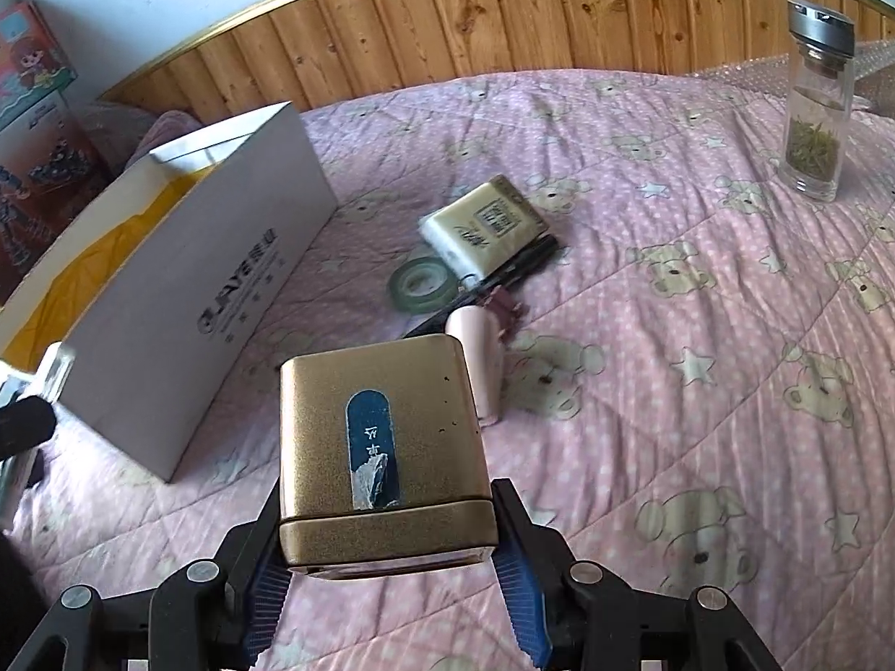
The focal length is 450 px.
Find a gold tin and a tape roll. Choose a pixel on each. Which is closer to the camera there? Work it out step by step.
Gold tin: pixel (396, 401), depth ~ 9.7 cm
Tape roll: pixel (424, 284), depth ~ 30.3 cm
Comparison: 9.7 < 30.3
Closer: gold tin
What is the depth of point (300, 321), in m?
0.326
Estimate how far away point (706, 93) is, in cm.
38.5
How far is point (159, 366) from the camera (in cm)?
25.3
